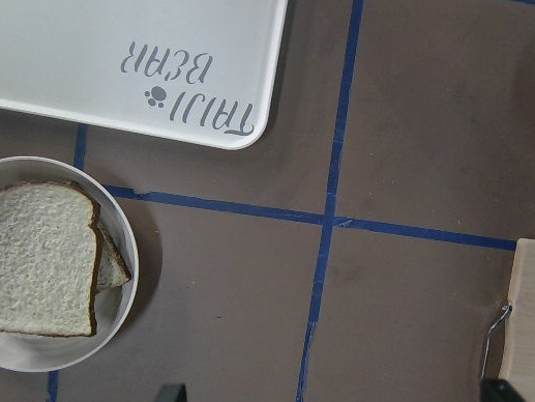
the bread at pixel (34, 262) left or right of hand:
left
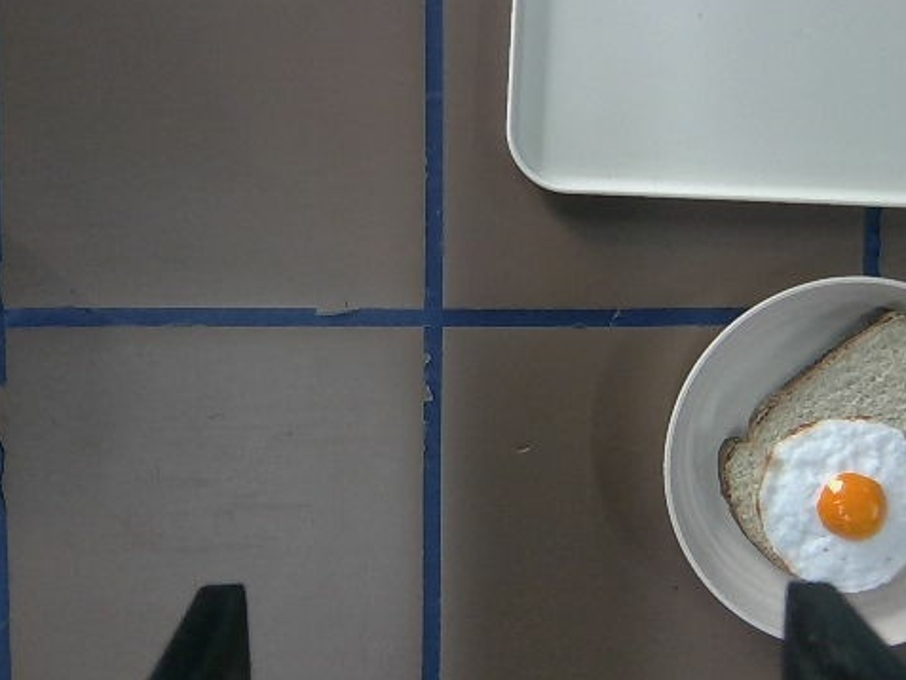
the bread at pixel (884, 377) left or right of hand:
right
